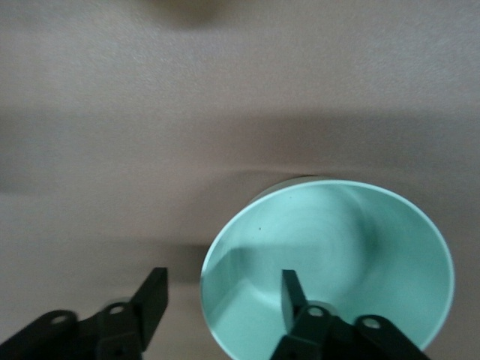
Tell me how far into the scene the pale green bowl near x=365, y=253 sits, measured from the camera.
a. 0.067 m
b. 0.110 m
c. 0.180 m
c
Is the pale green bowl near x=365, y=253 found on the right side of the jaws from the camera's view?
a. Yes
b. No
a
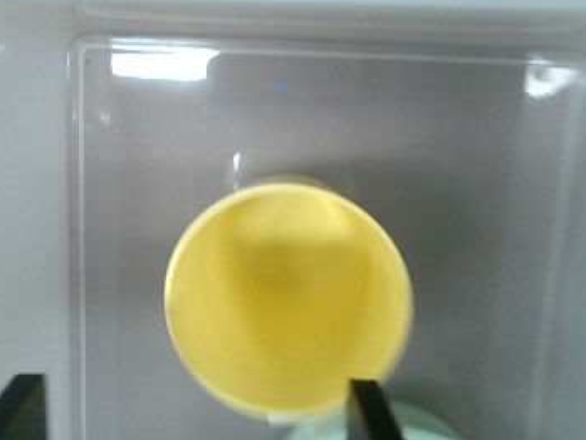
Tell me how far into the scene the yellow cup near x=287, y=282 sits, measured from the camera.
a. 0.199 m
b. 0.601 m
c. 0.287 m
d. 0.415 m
c
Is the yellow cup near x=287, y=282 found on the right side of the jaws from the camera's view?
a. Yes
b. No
a
